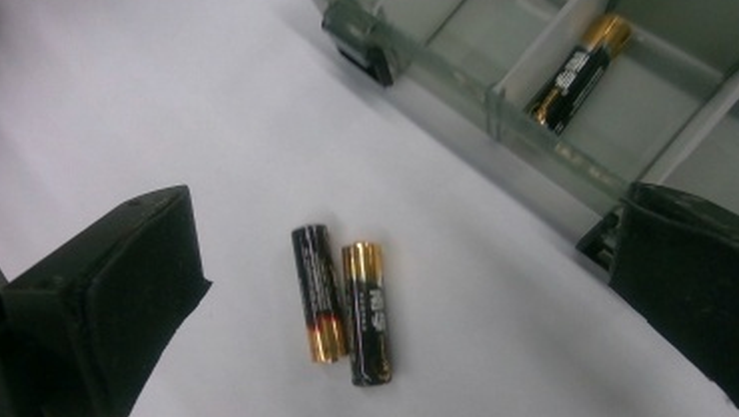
More than 20cm between the camera and the box at (510, 110)? Answer yes or no.

No.

What's the depth to the point at (538, 246)? No need to be exact.

15cm.

How far does the point at (458, 136) lie from the point of view of this shot? No need to be exact.

16cm.

Tell me which of the point at (22, 8) and the point at (672, 90) sits nearer to the lens.

The point at (672, 90).

Which lies at the greater depth: the point at (466, 12) or the point at (532, 314)?

The point at (466, 12).

Is the point at (622, 136) at less than 27cm from the camera? Answer yes or no.

Yes.

